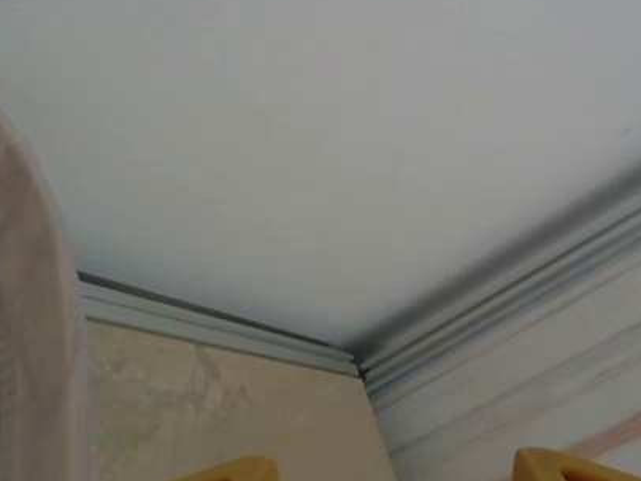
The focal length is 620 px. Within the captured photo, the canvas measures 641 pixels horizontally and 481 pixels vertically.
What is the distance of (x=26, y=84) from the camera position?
0.511 meters

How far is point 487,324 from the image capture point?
0.936 meters

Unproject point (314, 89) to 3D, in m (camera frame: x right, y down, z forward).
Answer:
(-0.004, -0.142, 0.591)

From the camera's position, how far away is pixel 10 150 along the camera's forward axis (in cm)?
21.6

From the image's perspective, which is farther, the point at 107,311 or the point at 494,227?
the point at 494,227

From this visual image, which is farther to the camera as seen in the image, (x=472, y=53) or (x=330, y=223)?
(x=330, y=223)

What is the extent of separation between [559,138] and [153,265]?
0.523m

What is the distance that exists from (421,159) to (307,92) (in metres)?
0.189

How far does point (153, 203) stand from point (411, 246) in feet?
1.229

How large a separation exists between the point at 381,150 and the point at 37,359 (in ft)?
1.781

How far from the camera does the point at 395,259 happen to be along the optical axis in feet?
2.931

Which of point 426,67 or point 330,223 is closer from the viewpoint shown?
point 426,67

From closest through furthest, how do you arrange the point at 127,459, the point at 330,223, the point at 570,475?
the point at 570,475 → the point at 127,459 → the point at 330,223

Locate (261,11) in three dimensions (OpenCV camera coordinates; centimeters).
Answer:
(-4.7, -18.5, 51.1)

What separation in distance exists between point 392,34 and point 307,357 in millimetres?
489

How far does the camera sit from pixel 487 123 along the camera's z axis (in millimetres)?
699

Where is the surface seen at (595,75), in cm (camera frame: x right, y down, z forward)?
(31.5, -19.0, 68.1)

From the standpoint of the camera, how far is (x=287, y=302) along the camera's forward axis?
2.970 ft

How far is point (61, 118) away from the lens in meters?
0.544

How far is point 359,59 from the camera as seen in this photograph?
1.890 feet

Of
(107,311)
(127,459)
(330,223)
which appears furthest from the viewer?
(330,223)

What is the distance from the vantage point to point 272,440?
2.371 ft

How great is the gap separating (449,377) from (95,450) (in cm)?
57.4
